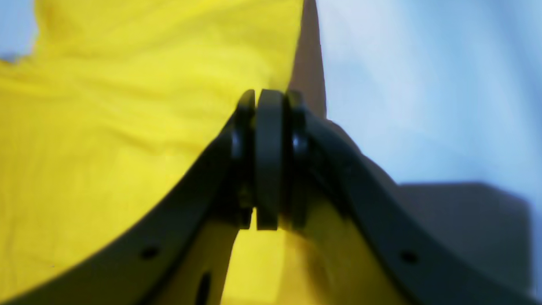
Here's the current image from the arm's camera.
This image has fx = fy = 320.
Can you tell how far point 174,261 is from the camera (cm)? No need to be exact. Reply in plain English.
From the viewpoint of this photo, point 174,261 is 6 centimeters away.
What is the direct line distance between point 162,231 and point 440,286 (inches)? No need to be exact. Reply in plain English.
Point 162,231 and point 440,286 are 2 inches apart.
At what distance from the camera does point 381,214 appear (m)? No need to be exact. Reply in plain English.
The estimated depth of point 381,214 from the camera is 0.07 meters.
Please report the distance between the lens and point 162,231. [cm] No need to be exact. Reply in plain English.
From the viewpoint of this photo, point 162,231 is 6 centimeters away.
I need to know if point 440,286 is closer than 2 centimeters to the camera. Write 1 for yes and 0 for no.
0
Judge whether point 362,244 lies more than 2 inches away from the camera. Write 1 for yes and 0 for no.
1
